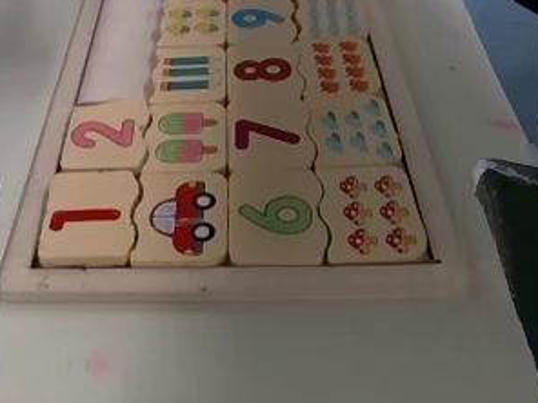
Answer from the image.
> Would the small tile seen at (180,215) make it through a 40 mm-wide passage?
yes
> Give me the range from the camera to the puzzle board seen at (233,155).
234 mm
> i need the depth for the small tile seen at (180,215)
215 mm
